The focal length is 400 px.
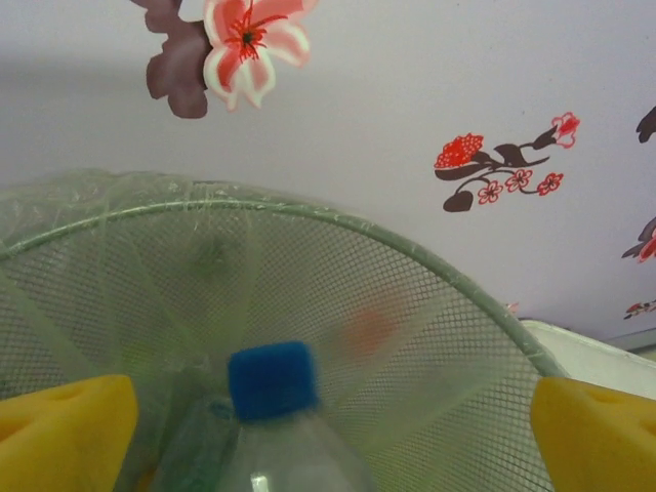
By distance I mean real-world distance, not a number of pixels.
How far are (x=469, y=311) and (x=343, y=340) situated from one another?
8.3 centimetres

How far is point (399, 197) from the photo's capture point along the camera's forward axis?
26.7cm

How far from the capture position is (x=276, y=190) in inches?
9.18

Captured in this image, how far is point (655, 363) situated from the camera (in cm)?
42.3

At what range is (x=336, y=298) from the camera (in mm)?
233

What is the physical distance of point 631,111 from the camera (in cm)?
27.6

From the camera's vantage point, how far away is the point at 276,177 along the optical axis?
0.748 ft

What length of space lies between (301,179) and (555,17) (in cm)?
16.0

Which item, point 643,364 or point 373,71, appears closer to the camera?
point 373,71

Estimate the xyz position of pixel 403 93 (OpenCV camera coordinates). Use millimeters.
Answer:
(40, -82, 216)

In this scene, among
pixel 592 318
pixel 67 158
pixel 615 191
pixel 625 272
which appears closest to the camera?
pixel 67 158

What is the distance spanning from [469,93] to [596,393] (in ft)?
0.627

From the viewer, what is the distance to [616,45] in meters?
0.235

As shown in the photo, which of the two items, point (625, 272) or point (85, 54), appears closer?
point (85, 54)

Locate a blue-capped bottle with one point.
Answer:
[272,381]

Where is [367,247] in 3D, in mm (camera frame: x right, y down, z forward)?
(21, 1, 211)

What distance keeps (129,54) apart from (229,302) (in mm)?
147

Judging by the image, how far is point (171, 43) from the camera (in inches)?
6.58
